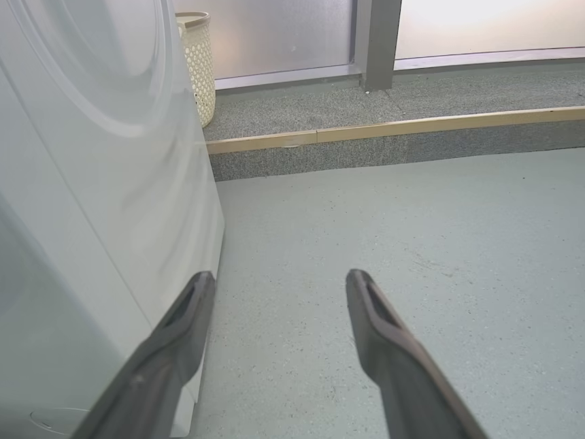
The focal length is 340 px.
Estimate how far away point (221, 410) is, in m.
0.473
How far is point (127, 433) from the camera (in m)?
0.060
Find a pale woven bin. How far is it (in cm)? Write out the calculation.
Pixel: (192, 21)
Endpoints: (192, 12), (208, 121)
Size in pixels = √((208 - 192)² + (121 - 12)²) = 110 px
Actual size ≈ 26.1 cm
Distance from the camera = focal length × actual size / size in pixels = 340 × 26.1 / 110 = 80.7 cm
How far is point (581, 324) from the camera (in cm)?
52.3
